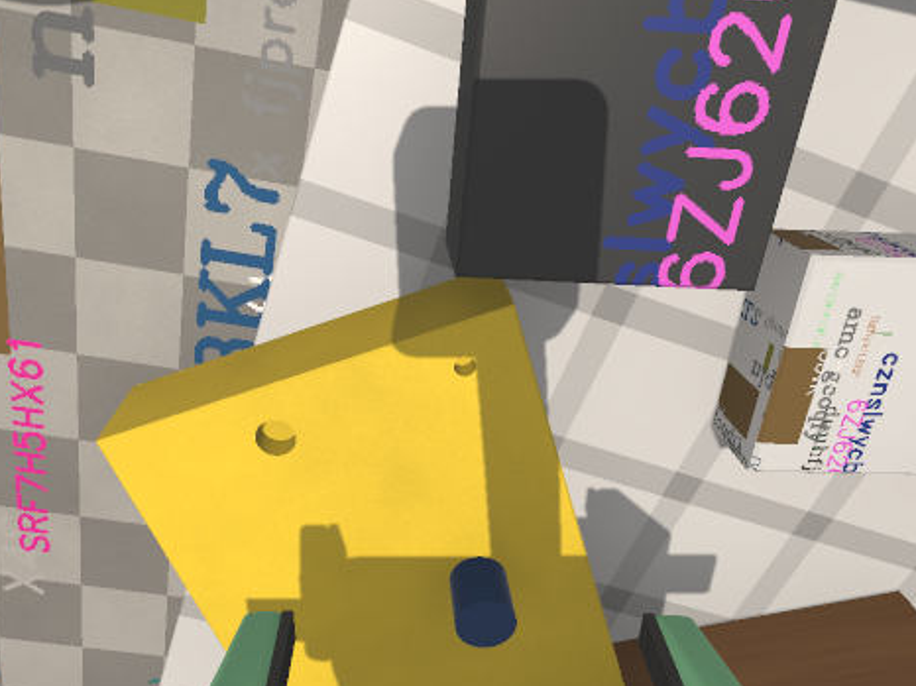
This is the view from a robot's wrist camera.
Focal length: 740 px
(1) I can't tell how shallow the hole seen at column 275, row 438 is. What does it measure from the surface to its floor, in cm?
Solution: 0.6
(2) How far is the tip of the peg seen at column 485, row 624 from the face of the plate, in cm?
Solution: 1.5
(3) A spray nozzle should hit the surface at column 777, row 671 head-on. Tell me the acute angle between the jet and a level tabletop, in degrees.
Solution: 0
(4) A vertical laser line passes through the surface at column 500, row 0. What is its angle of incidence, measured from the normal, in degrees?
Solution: 0
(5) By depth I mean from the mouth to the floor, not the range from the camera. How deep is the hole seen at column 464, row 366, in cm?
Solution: 0.6
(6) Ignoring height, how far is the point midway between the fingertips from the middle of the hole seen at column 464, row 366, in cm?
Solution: 2.8
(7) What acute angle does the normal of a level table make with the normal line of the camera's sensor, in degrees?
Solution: 23
